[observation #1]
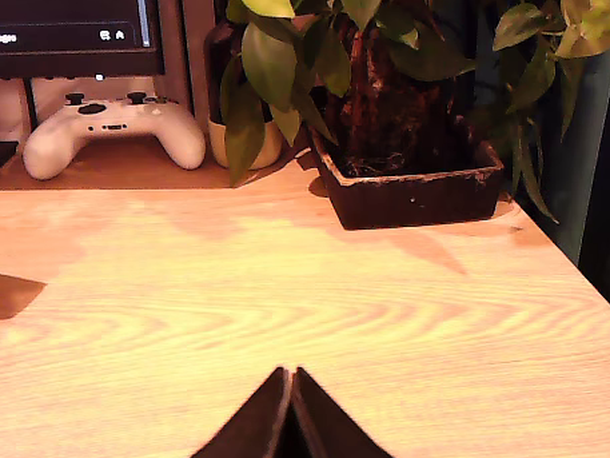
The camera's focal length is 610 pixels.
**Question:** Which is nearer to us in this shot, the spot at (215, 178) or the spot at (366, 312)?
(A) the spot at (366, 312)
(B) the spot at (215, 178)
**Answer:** (A) the spot at (366, 312)

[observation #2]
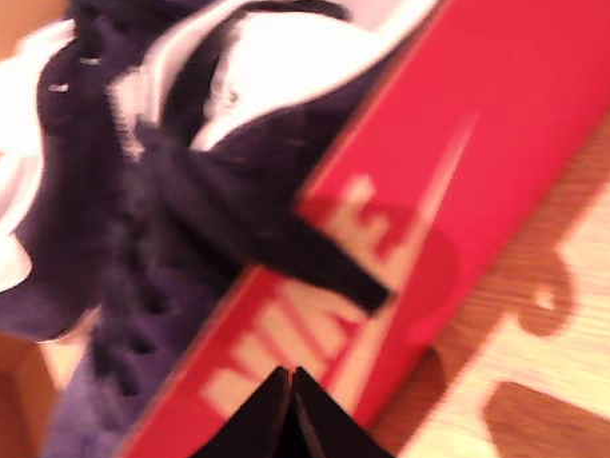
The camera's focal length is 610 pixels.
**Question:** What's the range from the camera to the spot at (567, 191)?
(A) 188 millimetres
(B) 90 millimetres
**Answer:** (A) 188 millimetres

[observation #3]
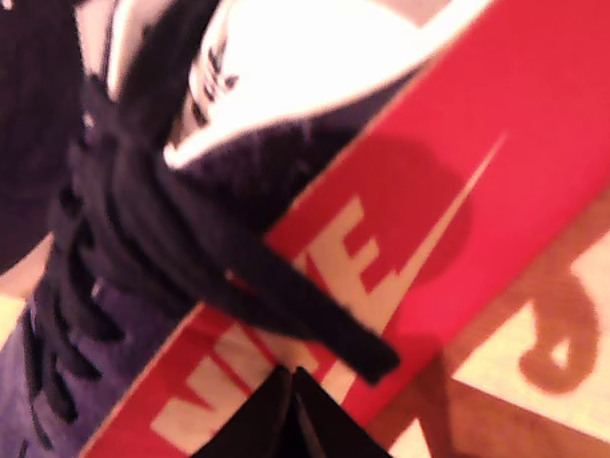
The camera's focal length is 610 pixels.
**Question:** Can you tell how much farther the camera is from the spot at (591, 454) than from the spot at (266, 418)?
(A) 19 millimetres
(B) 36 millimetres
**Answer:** (B) 36 millimetres

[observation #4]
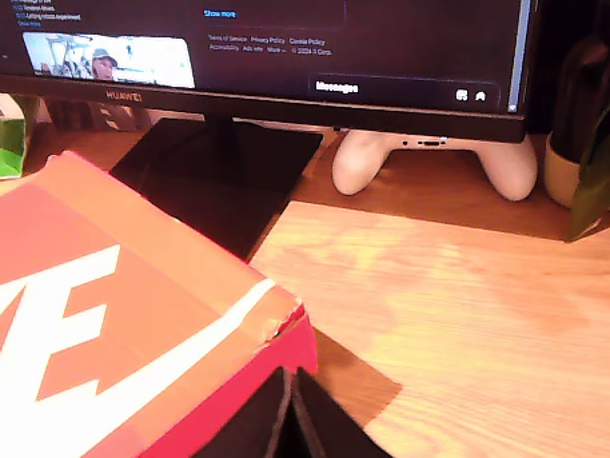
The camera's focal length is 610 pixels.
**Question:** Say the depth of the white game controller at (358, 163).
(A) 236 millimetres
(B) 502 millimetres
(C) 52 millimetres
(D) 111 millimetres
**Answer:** (B) 502 millimetres

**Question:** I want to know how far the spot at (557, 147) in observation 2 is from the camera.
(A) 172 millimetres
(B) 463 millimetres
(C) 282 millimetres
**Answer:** (A) 172 millimetres

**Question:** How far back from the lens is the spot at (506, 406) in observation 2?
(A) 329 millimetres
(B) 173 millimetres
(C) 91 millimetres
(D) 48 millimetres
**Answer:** (B) 173 millimetres

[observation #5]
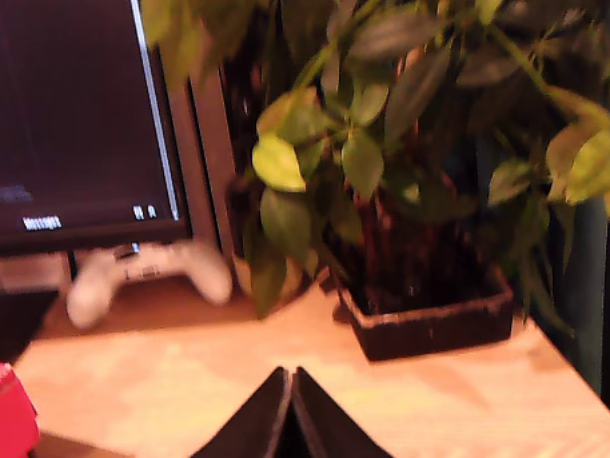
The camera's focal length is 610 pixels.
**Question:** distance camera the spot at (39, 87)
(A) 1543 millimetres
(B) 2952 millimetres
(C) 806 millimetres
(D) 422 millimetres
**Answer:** (D) 422 millimetres

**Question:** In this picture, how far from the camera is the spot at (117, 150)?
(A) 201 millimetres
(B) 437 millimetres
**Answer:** (B) 437 millimetres

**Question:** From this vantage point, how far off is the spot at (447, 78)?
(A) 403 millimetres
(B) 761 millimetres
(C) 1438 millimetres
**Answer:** (A) 403 millimetres

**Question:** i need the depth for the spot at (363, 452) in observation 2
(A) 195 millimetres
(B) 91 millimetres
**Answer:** (B) 91 millimetres

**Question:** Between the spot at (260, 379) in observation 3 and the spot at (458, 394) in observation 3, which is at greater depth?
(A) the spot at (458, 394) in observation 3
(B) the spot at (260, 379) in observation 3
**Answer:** (A) the spot at (458, 394) in observation 3

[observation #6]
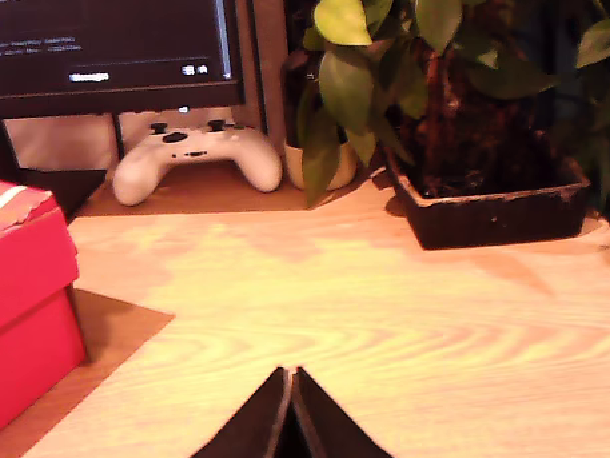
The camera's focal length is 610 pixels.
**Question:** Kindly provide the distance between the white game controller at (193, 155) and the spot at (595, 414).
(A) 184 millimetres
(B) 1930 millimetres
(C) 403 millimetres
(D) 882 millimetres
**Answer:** (C) 403 millimetres

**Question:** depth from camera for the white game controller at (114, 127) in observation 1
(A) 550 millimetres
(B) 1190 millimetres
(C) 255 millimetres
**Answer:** (A) 550 millimetres

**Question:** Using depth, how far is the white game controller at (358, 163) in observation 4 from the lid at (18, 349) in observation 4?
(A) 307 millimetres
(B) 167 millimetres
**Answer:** (A) 307 millimetres

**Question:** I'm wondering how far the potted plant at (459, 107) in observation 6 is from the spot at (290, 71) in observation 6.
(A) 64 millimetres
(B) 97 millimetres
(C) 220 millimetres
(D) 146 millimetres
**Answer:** (D) 146 millimetres

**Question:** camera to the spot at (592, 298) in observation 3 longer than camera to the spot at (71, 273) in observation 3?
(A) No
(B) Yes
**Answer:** (B) Yes

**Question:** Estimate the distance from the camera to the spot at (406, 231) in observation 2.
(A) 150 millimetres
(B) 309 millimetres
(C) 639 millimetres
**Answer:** (A) 150 millimetres

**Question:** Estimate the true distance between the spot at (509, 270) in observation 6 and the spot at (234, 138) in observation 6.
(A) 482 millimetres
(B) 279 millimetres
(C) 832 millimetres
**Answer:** (B) 279 millimetres

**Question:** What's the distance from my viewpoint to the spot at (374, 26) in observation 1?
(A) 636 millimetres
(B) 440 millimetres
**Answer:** (B) 440 millimetres

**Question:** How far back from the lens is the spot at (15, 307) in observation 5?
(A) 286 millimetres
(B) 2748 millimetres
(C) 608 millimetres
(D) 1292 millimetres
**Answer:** (C) 608 millimetres

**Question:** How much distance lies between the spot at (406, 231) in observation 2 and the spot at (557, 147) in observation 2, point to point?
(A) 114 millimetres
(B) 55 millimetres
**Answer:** (B) 55 millimetres

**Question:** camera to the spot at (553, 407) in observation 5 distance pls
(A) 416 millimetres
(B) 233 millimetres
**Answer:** (A) 416 millimetres

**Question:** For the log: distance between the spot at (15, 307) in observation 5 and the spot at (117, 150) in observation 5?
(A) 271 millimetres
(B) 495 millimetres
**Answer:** (A) 271 millimetres

